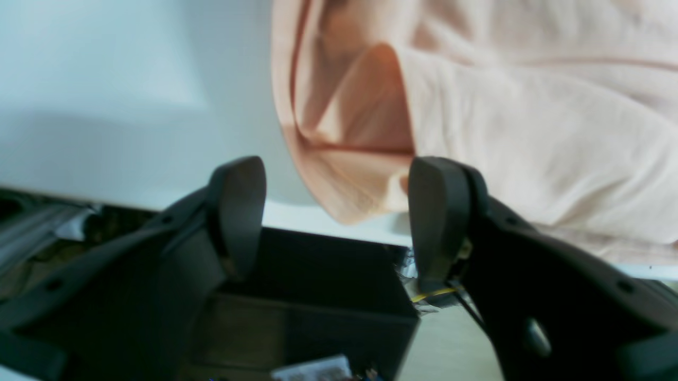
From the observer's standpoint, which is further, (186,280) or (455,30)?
(455,30)

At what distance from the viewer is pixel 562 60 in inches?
6.03

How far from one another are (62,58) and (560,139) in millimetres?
266

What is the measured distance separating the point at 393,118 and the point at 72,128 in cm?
16.7

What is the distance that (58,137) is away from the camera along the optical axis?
0.481 feet

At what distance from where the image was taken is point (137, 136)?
0.490 ft

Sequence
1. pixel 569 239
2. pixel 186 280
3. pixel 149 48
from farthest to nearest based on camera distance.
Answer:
pixel 569 239, pixel 149 48, pixel 186 280

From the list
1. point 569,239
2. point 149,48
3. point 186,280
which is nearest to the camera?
point 186,280

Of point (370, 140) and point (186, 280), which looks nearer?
point (186, 280)

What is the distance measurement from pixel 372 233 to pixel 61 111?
0.579 feet

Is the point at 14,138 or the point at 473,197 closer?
the point at 473,197

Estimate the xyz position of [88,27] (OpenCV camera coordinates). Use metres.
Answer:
(-0.122, -0.079, 0.134)

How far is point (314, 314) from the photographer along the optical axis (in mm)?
528

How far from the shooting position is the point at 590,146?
0.549ft

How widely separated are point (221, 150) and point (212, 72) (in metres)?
0.039

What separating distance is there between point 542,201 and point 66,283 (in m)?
0.213

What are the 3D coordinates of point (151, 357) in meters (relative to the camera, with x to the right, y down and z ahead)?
(-0.045, 0.038, 0.066)

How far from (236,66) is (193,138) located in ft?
0.144

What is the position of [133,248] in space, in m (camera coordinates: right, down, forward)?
(-0.046, 0.012, 0.063)

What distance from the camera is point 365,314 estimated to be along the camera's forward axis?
21.26 inches

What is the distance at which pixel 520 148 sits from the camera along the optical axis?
0.542ft

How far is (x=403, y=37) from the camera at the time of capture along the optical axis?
0.145 meters

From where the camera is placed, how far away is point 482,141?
0.162m
